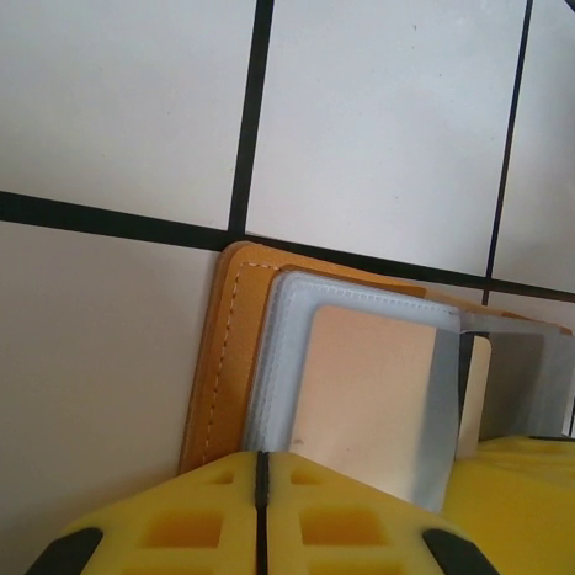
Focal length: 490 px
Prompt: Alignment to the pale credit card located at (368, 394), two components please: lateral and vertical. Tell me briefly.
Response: 0.023 m to the right and 0.007 m up, then it's aligned.

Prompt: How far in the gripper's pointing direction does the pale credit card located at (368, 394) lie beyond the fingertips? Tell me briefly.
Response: About 0.017 m.

